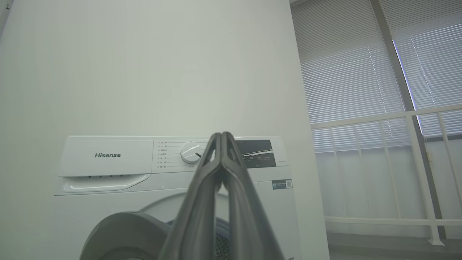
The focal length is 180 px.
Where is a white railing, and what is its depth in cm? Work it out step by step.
Pixel: (377, 118)
Endpoints: (386, 114), (401, 224)
Size in pixels = sqrt((401 - 386)^2 + (224 - 114)^2) = 111 px
Real size ≈ 95.2 cm
Depth = focal length * real size / size in pixels = 180 * 95.2 / 111 = 154.4 cm
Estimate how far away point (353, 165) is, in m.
1.637
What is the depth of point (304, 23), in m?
1.765
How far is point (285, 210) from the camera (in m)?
0.506
